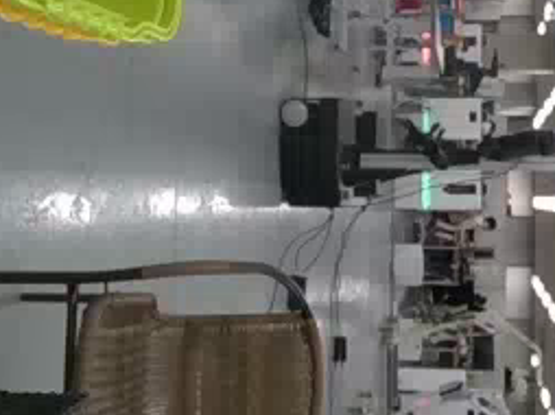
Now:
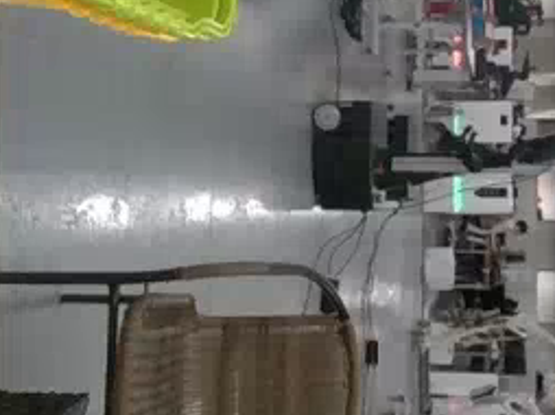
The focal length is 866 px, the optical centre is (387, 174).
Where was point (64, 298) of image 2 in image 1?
[23, 297]
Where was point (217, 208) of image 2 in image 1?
[182, 205]
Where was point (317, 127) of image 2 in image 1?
[284, 124]
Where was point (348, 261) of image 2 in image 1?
[315, 258]
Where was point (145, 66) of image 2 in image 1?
[108, 62]
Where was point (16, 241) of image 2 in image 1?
out of view
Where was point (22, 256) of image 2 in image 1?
out of view
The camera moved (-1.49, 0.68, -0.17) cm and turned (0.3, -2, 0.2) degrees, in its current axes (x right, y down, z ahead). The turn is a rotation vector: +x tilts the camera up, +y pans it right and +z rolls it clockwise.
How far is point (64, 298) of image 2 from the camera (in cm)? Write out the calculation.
In image 1: (23, 297)
Lens distortion: small
Corrected for the turn = (23, 297) rotated by (-0.3, 2, -0.2) degrees = (58, 301)
Parallax in x = 58 - 64 = -6 px, too small to triangulate
Depth ≈ 207.6 cm
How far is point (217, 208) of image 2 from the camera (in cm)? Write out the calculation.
In image 1: (182, 205)
Lens distortion: small
Corrected for the turn = (182, 205) rotated by (-0.3, 2, -0.2) degrees = (214, 210)
Parallax in x = 214 - 217 = -3 px, too small to triangulate
Depth ≈ 319.5 cm
